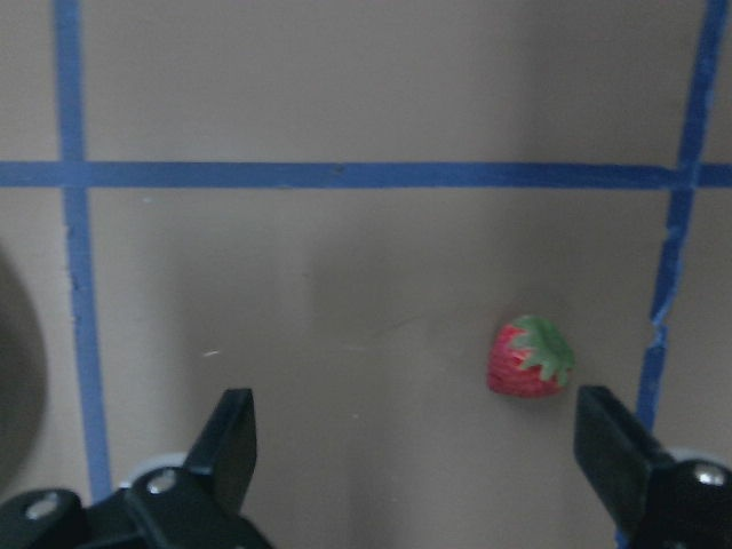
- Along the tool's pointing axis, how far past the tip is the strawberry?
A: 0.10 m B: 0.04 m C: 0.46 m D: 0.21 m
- B
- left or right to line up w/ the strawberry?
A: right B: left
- A
